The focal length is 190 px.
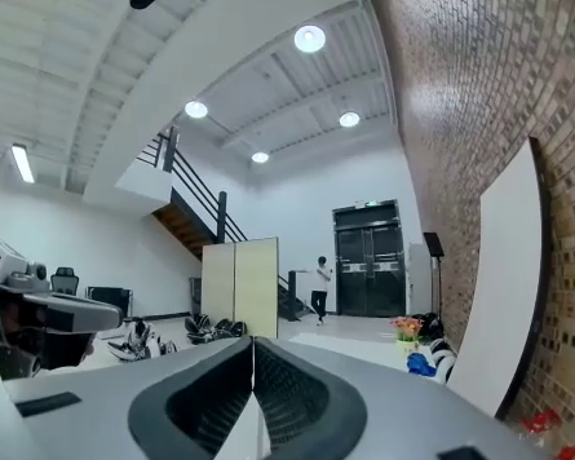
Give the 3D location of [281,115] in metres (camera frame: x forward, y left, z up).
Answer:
(5.461, 0.111, 3.432)

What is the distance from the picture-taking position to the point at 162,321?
3.72 m

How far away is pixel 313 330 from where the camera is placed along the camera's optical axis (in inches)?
160.22

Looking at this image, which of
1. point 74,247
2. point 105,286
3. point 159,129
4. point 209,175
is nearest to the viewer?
point 159,129

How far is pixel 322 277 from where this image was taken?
465.9 centimetres

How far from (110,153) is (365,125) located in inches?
274.15

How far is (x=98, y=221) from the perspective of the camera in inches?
116.14

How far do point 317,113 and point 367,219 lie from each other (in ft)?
11.89

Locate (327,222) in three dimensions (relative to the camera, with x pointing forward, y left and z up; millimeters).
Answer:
(6328, -1297, 235)

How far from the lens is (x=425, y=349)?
32.64 inches

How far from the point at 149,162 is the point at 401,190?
21.351 feet

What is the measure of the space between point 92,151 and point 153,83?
2.03 metres

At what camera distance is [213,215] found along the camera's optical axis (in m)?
4.73

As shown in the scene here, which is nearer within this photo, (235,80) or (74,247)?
(74,247)

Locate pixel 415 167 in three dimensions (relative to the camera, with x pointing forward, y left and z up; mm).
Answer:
(4480, -3213, 1574)

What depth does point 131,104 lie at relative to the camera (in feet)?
3.96

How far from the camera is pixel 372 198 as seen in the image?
5.83 metres

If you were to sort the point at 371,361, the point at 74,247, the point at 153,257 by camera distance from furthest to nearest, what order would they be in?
the point at 153,257, the point at 74,247, the point at 371,361

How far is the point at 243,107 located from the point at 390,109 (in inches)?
168.01

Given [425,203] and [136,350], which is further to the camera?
[425,203]

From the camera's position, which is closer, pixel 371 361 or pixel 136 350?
pixel 371 361

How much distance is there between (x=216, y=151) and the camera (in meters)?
6.19

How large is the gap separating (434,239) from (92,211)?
20.681ft
